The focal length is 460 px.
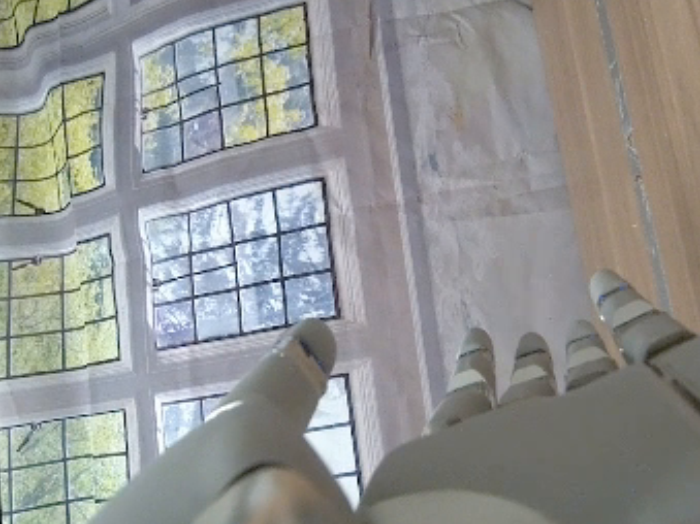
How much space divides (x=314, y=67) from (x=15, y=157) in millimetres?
546

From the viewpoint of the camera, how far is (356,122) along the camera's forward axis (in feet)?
2.053

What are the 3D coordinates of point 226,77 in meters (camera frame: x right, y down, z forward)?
(-0.163, -0.236, 0.707)

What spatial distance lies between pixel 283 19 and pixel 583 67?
0.456 m

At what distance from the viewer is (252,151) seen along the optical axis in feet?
2.209

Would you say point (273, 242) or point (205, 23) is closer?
point (273, 242)

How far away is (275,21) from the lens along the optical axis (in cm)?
68.9

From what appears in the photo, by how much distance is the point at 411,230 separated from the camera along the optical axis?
0.582 meters

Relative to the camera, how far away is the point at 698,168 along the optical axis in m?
0.184

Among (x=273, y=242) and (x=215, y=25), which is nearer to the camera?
(x=273, y=242)

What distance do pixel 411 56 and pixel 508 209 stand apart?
22.9 centimetres

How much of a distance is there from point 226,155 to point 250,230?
0.106 metres

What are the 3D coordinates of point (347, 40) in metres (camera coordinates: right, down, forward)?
(0.004, -0.274, 0.647)

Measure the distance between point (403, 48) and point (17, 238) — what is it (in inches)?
26.21

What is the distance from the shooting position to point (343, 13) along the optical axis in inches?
25.78

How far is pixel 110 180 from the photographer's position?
769 mm

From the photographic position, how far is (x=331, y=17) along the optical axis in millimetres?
660

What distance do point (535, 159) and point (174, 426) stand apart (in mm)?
575

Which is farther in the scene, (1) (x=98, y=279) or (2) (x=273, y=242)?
(1) (x=98, y=279)

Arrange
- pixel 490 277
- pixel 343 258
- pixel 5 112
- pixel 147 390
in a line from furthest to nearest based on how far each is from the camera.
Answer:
pixel 5 112
pixel 147 390
pixel 343 258
pixel 490 277

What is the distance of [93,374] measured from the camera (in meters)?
0.753

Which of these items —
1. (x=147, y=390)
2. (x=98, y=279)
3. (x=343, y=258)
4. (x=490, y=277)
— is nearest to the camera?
(x=490, y=277)

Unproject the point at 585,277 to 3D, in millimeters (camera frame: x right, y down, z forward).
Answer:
(281, 16, 504)
